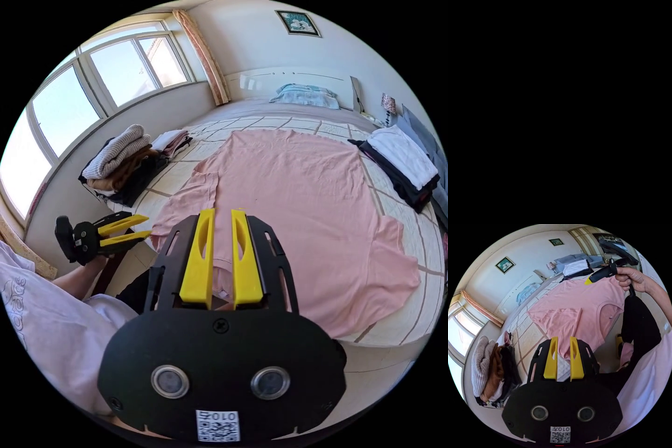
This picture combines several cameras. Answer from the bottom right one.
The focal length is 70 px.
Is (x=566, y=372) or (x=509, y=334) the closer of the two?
(x=566, y=372)

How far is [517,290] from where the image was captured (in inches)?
60.51

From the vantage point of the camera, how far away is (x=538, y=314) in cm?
48.2

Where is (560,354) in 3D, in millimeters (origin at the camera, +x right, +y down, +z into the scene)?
(-2, 65, 262)

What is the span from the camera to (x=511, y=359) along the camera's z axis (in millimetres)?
340

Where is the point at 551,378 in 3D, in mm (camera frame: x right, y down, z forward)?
(-10, 42, 61)

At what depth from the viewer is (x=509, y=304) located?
166.9cm

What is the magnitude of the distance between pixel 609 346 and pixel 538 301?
1052 millimetres

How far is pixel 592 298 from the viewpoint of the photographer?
294 millimetres

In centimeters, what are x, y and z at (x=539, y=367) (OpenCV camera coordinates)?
(-2.5, 3.3, 6.9)

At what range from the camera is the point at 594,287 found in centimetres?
32.2

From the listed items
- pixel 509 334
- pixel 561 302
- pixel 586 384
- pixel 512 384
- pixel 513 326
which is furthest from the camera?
pixel 513 326

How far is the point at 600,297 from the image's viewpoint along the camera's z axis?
10.87 inches

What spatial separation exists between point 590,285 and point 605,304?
222mm

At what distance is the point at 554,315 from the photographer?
1.169 feet

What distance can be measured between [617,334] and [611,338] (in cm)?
10.9

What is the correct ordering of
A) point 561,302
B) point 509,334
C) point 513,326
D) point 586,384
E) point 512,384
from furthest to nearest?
point 513,326, point 509,334, point 561,302, point 512,384, point 586,384

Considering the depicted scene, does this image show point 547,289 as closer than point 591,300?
No

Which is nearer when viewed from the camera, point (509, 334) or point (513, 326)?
point (509, 334)

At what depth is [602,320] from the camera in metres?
0.26

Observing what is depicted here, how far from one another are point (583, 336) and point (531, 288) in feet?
6.90

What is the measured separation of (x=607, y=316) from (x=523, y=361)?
0.51 meters

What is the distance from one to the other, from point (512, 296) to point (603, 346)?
279.2cm
